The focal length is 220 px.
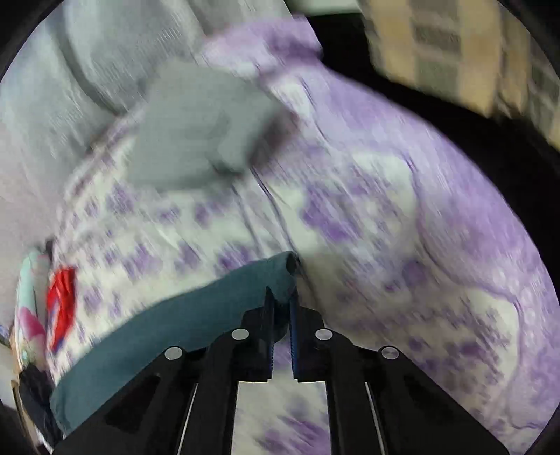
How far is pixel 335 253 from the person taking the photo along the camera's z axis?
182 mm

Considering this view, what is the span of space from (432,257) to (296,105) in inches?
10.12

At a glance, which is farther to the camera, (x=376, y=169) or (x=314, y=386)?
(x=376, y=169)

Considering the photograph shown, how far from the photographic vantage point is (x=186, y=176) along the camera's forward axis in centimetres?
25.2

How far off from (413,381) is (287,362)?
12.1 cm

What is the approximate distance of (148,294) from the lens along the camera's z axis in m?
0.231

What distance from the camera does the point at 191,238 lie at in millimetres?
247

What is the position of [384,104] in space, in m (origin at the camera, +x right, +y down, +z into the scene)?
(0.119, -0.154, 0.191)

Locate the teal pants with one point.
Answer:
(196, 311)

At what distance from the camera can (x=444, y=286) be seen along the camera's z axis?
133 mm

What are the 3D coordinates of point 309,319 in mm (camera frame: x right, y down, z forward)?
(12, 35, 87)

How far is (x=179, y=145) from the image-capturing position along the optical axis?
9.76 inches

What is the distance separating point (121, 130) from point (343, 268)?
45.0cm

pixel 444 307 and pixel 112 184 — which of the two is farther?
pixel 112 184

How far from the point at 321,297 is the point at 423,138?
19.1cm

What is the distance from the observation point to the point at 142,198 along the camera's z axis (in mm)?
314

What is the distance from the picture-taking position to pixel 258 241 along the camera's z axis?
213 mm

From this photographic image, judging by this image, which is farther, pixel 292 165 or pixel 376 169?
pixel 292 165
